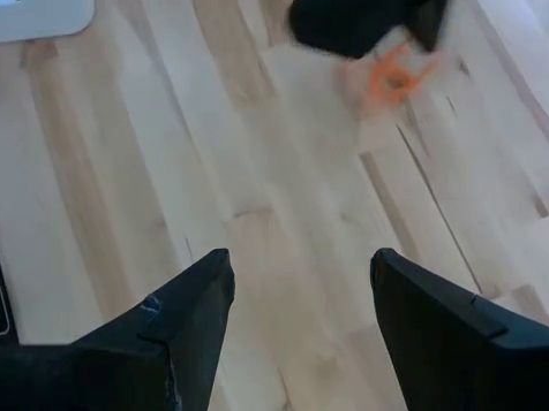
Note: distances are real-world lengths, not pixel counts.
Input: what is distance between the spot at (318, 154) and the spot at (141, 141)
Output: 6.2 in
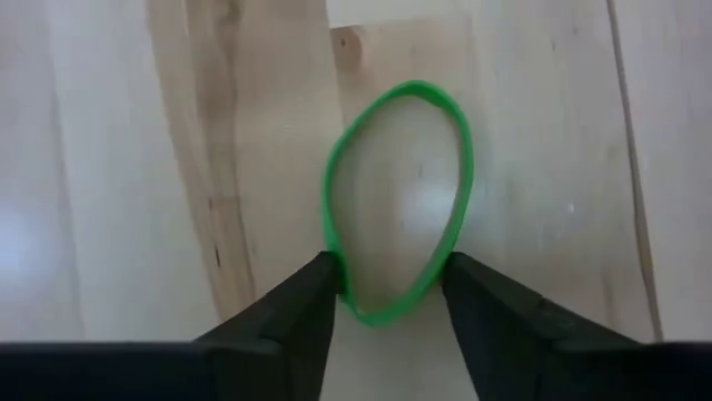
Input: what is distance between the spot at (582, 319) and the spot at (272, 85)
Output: 3.4 in
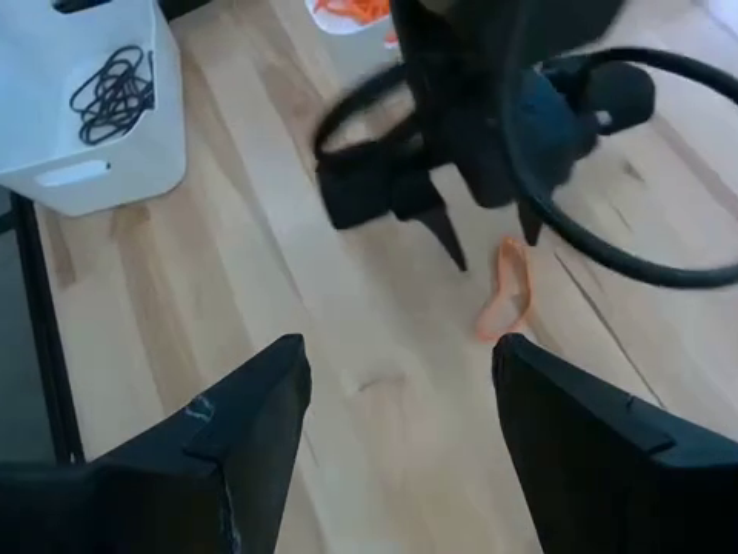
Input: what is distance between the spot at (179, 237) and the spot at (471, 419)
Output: 10.5 in
